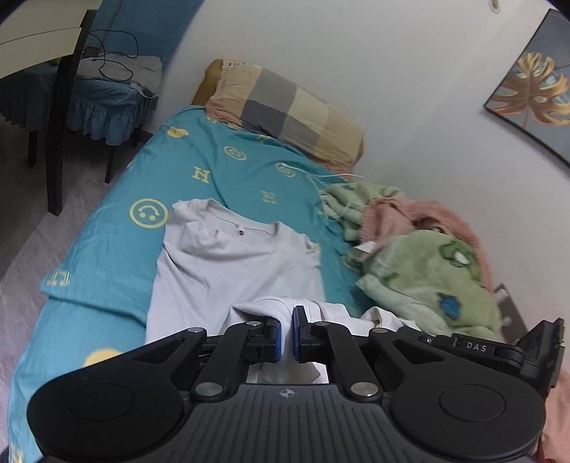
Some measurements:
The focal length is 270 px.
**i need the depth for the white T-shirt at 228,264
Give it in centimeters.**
40.7 centimeters.

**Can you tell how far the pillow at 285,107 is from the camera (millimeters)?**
947 millimeters.

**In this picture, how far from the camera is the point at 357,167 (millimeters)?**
1368 millimeters.

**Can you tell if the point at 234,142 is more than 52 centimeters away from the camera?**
Yes.

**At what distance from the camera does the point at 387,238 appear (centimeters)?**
65.3 centimeters.

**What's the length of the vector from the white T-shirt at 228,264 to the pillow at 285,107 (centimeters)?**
79.5 centimeters.

